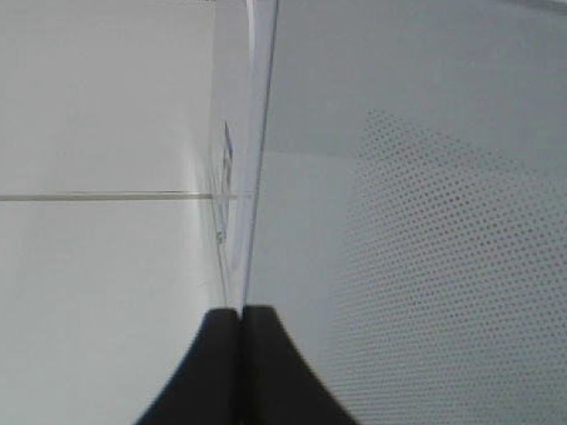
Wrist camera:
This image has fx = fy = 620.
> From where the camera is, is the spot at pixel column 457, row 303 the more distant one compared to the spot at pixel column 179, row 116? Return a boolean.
false
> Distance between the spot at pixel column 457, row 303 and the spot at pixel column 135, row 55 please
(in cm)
68.1
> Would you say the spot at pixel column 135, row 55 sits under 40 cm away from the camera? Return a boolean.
false
